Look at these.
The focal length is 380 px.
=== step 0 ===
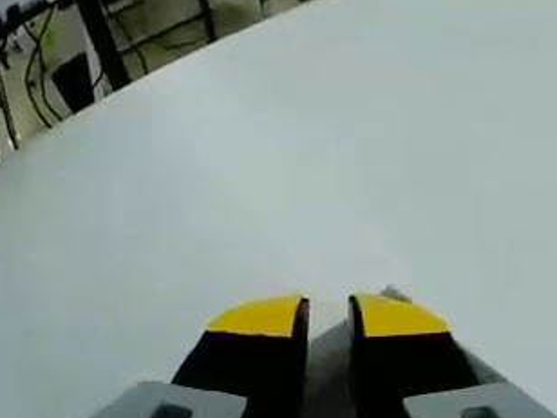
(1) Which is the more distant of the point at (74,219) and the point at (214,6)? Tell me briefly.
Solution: The point at (214,6) is farther.
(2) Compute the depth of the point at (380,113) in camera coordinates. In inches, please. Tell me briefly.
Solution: I'd estimate 10.3 inches.
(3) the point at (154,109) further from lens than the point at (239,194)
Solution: yep
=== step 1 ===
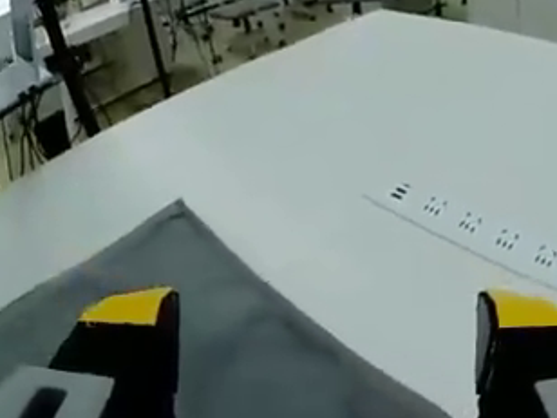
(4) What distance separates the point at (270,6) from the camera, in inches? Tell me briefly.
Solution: 107.1 inches, roughly.
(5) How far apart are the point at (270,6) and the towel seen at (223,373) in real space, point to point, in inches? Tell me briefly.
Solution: Roughly 117.4 inches in a straight line.
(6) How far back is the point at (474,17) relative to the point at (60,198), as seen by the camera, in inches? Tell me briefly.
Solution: About 62.9 inches.
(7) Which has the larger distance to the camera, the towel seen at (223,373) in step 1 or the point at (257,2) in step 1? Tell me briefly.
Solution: The point at (257,2) in step 1, by depth.
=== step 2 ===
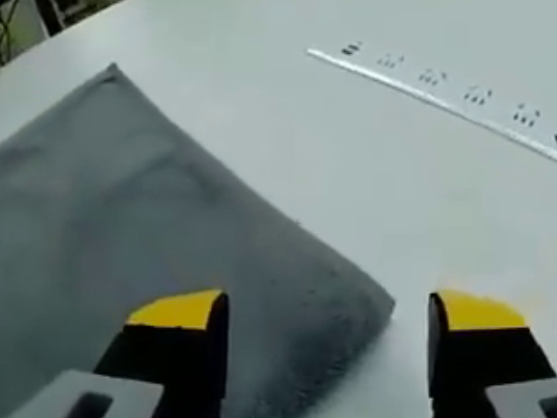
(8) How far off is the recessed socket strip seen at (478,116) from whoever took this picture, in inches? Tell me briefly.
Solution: Looks like 9.7 inches.
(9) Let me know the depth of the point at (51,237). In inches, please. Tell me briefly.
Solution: Maybe 9.6 inches.
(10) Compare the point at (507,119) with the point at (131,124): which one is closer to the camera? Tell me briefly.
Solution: The point at (507,119).
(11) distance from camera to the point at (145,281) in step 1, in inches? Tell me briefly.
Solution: Maybe 14.7 inches.
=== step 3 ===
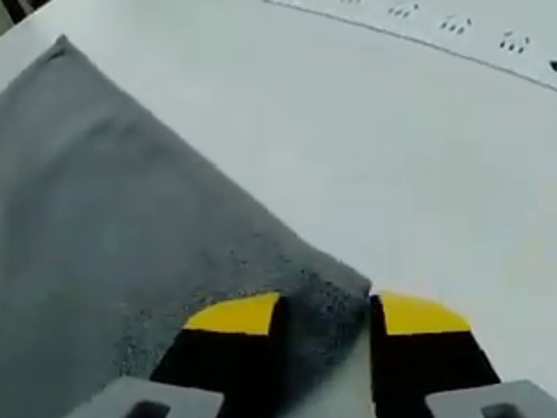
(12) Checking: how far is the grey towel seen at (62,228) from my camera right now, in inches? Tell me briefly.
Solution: About 7.2 inches from the camera.
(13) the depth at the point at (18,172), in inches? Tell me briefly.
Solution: Its depth is about 8.7 inches.
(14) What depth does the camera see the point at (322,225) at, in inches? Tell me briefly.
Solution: About 6.4 inches from the camera.
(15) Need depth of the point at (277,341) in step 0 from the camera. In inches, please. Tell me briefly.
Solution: The camera is 3.9 inches from the point at (277,341) in step 0.
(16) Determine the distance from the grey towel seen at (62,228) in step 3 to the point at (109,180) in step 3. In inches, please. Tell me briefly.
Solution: 1.5 inches
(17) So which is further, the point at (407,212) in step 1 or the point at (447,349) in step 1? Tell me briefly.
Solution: The point at (407,212) in step 1 is more distant.
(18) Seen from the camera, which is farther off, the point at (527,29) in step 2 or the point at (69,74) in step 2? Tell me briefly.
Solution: The farther one is the point at (69,74) in step 2.
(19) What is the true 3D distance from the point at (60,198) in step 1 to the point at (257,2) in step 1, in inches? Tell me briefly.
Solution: Somewhere around 109.9 inches.
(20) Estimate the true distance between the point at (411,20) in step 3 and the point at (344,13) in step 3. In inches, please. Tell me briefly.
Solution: Somewhere around 2.0 inches.
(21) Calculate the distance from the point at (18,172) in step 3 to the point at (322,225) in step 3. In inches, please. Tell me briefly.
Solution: About 8.2 inches.
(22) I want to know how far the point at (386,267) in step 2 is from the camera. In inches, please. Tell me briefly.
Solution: The point at (386,267) in step 2 sits about 7.7 inches away.
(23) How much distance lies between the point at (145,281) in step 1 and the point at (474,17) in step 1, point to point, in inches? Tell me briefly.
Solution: ~103.6 inches
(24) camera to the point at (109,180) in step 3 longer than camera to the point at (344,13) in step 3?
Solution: nope
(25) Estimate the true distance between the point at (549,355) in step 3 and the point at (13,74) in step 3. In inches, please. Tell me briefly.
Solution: Best guess: 20.1 inches.
